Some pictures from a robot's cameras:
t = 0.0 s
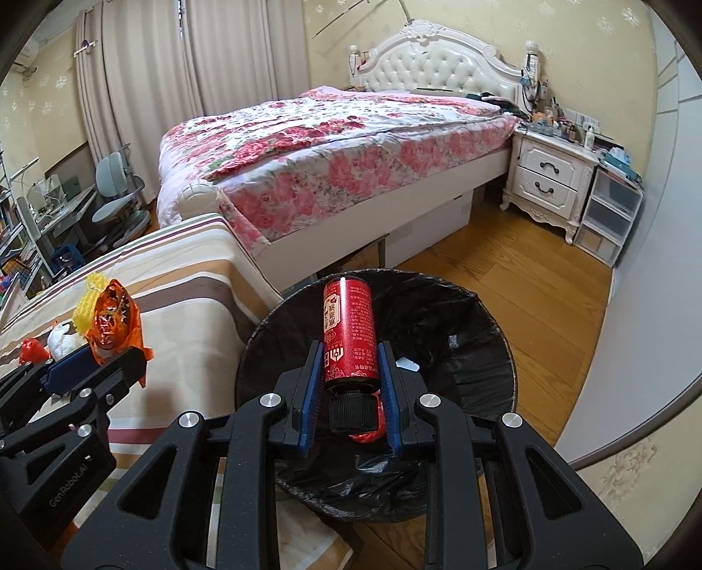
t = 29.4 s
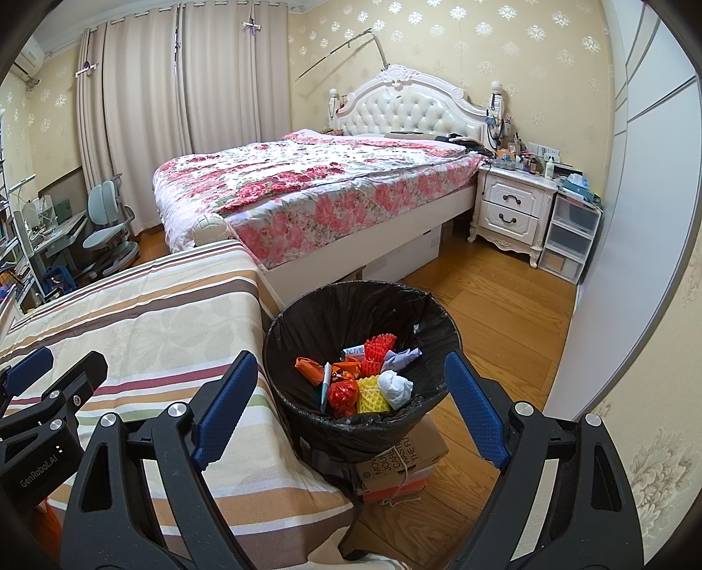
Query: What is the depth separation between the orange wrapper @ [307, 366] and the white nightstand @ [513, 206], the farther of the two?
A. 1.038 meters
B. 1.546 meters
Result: A
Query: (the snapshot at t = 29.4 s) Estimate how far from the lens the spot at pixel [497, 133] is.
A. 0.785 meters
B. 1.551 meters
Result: B
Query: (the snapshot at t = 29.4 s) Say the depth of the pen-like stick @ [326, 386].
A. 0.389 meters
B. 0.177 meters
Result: A
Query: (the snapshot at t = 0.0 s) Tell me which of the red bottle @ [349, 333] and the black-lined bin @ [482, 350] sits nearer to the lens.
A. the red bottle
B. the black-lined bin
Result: A
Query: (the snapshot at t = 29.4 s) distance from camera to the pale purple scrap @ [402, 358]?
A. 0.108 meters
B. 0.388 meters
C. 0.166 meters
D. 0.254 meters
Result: B
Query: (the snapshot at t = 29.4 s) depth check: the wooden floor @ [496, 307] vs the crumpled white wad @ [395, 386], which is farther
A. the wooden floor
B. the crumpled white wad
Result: A
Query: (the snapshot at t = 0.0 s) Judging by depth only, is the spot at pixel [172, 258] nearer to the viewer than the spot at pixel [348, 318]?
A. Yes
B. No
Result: B
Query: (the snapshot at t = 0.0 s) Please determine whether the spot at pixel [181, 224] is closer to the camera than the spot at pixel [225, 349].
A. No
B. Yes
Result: A
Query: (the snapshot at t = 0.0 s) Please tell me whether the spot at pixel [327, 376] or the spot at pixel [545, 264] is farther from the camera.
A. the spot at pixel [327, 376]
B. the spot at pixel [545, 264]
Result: B
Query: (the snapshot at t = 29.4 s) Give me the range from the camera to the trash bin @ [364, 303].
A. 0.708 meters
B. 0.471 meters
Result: B
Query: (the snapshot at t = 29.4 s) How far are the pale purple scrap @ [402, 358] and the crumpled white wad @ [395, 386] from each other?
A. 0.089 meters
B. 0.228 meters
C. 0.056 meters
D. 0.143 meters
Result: C
